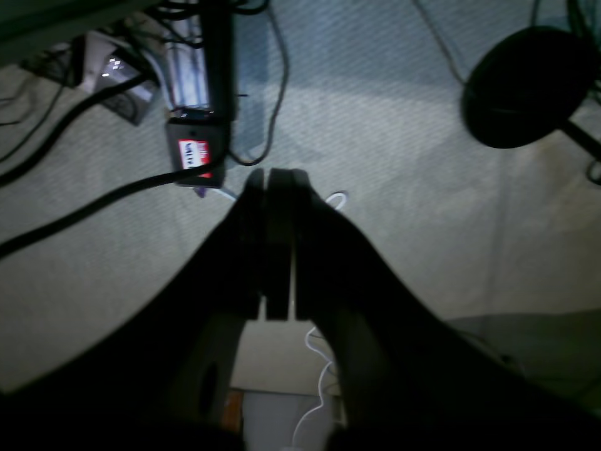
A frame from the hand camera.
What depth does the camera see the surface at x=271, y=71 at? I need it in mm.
559
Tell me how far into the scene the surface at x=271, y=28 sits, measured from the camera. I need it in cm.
52.1
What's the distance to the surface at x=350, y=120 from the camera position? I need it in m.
0.615
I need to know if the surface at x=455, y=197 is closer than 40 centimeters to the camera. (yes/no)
no
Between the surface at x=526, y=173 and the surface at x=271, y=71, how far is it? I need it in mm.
529
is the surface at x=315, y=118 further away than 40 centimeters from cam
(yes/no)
yes
